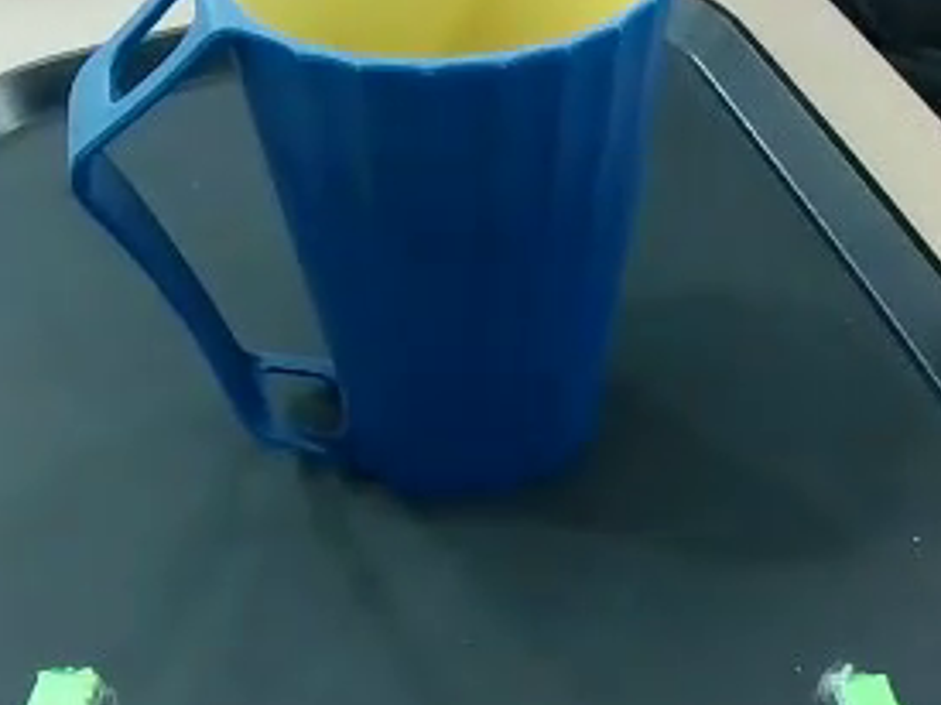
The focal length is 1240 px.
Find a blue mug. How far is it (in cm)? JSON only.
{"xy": [436, 18], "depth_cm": 24.8}
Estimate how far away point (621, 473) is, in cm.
27.5
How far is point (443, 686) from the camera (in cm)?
24.0
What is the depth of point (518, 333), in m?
0.228
